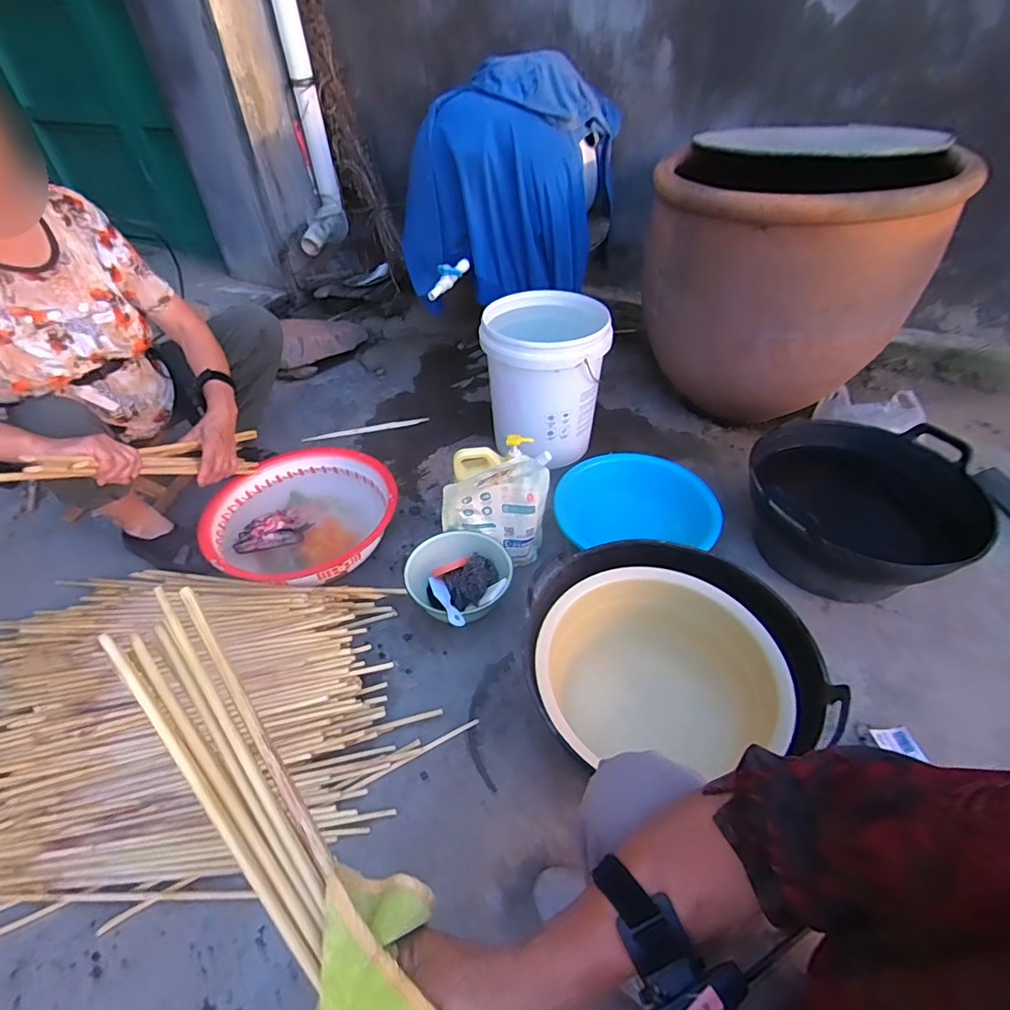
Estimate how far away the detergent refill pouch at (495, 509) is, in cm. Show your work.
Edges: (514, 436), (514, 566)
True size ≈ 25.8 cm
Size in the image = 566 - 436 = 130 px
Focal length ≈ 510 px
Depth = focal length * true size / size in the image = 510 * 25.8 / 130 = 101.2 cm
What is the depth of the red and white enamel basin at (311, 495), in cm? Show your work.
Edges: (200, 516), (393, 516)
True size ≈ 42.3 cm
Size in the image = 393 - 200 = 193 px
Depth = focal length * true size / size in the image = 510 * 42.3 / 193 = 111.8 cm
